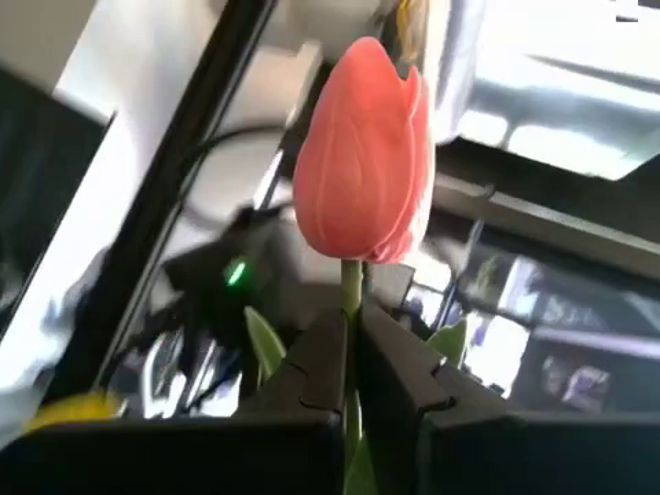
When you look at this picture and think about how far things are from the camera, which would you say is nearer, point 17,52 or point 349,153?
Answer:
Looking at point 17,52 and point 349,153, the camera sits closer to point 349,153.
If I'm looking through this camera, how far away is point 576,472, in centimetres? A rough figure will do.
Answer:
The distance between the lens and point 576,472 is 4 centimetres.
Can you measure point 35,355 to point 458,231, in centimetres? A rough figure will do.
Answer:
Going straight from point 35,355 to point 458,231 covers 296 centimetres.
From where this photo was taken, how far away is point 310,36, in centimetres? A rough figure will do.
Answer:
Relative to the camera, point 310,36 sits at a depth of 337 centimetres.
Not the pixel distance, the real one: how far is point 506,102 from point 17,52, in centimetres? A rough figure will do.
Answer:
As the crow flies, point 506,102 to point 17,52 is 270 centimetres.
